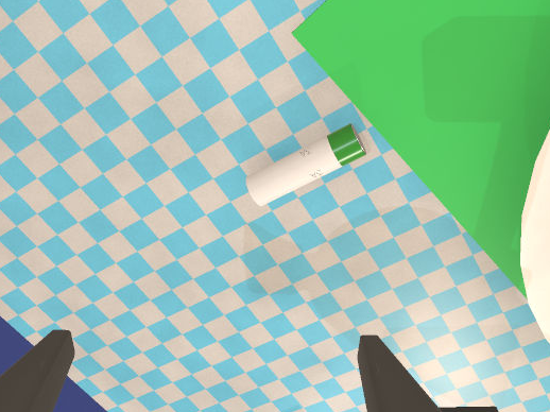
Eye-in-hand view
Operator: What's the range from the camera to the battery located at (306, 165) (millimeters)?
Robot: 212 mm, roughly.
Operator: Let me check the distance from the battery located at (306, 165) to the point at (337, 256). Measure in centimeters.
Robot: Around 5.9 cm, point to point.
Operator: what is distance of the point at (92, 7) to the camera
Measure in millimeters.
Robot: Close to 196 mm.
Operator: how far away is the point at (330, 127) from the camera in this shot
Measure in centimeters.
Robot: The depth is 21.8 cm.
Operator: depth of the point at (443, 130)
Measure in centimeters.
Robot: Looks like 21.6 cm.
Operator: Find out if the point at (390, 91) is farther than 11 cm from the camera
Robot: Yes
